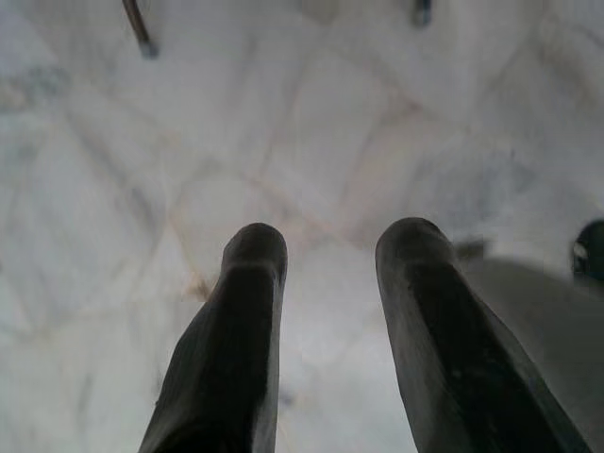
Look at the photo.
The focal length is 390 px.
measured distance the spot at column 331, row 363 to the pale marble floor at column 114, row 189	484mm
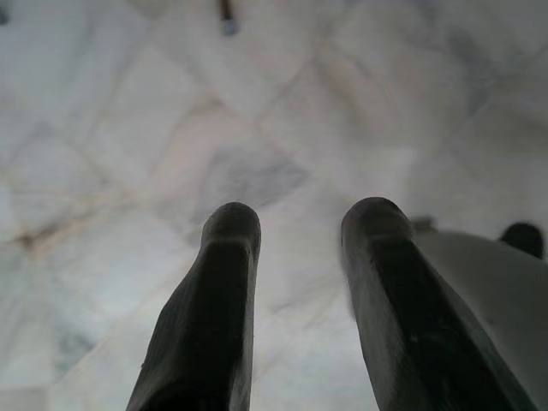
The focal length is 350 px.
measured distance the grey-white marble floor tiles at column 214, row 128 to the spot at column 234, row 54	133mm
